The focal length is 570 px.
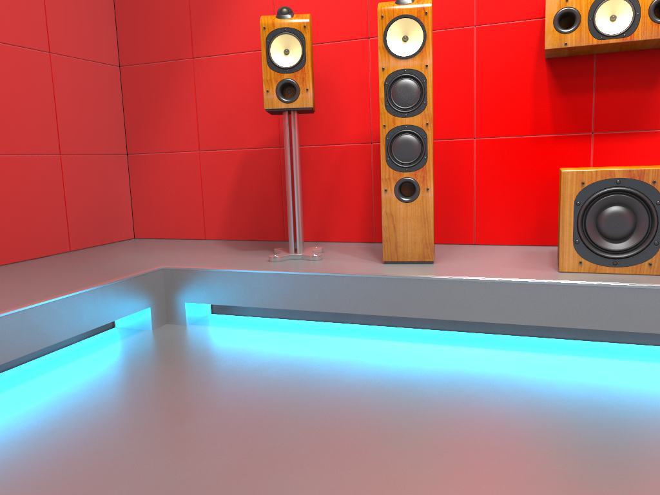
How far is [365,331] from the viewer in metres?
2.26

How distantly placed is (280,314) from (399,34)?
4.09ft

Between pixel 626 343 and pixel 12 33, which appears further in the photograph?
pixel 12 33

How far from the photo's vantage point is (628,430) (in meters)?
1.39

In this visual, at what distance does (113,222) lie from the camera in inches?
129

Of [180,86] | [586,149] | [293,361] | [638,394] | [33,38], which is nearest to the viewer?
[638,394]

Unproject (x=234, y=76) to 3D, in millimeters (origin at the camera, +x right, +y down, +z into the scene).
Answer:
(-506, -911, 3043)

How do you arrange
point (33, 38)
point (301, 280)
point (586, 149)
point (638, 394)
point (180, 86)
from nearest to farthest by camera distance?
point (638, 394)
point (301, 280)
point (586, 149)
point (33, 38)
point (180, 86)

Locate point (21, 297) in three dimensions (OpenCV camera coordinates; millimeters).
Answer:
(-1046, 169, 1938)

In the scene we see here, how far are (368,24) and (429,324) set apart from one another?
1477 mm

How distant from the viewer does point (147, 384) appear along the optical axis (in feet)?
5.86

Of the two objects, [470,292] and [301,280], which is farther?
[301,280]

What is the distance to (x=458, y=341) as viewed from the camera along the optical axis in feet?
6.86

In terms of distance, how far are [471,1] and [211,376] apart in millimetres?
1973

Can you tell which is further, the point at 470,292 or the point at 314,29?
the point at 314,29

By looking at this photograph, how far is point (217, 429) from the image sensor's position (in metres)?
1.46

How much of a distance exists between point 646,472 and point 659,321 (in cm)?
73

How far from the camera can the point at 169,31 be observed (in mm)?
3145

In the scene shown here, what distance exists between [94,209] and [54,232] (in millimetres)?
300

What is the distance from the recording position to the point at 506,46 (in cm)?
255

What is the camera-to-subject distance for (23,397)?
67.5 inches

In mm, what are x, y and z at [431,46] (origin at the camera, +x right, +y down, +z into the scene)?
(382, -758, 2150)

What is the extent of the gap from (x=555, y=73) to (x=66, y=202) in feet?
8.04
